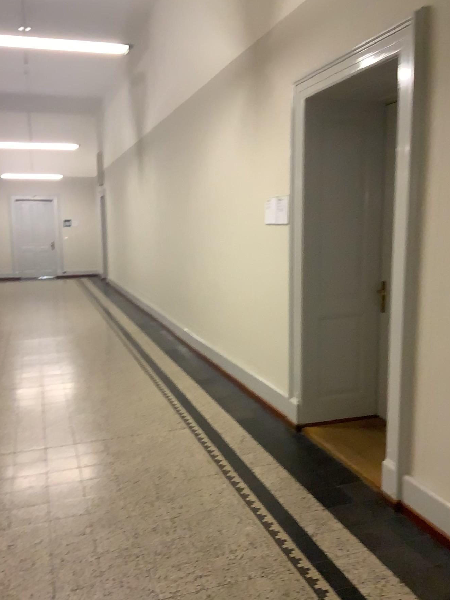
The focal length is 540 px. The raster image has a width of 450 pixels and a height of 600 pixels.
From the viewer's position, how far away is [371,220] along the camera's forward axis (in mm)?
3979

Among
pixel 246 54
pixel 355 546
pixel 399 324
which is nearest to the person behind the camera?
pixel 355 546

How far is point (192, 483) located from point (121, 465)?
523mm

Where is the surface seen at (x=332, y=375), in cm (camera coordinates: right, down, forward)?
(80, 56, 404)

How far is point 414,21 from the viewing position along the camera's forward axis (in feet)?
8.64

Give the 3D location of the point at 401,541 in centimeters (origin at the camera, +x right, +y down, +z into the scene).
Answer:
(84, 115, 260)

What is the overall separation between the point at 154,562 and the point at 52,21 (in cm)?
370

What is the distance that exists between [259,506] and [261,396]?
5.55 feet

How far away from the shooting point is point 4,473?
335 centimetres

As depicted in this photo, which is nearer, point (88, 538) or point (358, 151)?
point (88, 538)

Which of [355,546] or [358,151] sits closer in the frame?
[355,546]

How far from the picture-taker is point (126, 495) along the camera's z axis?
3.04 metres

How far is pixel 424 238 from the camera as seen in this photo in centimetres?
269

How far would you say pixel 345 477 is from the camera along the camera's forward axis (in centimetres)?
322

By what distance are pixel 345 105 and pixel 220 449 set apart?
251 centimetres

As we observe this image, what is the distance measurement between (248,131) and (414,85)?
2.25 metres

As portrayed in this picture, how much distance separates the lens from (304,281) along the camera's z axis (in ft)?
12.7

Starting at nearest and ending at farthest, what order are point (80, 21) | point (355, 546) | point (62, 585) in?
point (62, 585), point (355, 546), point (80, 21)

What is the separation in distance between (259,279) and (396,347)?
6.55 ft

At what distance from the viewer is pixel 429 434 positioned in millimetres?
2721

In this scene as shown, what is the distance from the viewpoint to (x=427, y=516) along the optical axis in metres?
2.70

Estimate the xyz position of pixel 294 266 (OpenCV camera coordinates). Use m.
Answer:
(0.49, -0.24, 3.85)

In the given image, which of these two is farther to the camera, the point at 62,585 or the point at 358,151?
the point at 358,151
